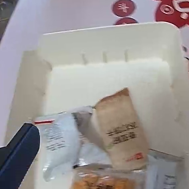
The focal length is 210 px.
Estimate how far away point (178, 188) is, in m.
0.249
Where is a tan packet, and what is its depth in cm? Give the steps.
Position in the image: (123, 131)
Endpoints: (102, 139), (141, 125)
Apparent size = √((141 − 102)² + (139 − 125)²) = 41 px
Actual size ≈ 6.0 cm
Depth = focal length × actual size ÷ apparent size = 210 × 6.0 ÷ 41 = 30.7 cm
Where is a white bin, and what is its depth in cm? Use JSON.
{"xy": [109, 39], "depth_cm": 33.3}
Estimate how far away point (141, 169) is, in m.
0.265
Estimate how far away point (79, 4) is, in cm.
49.1
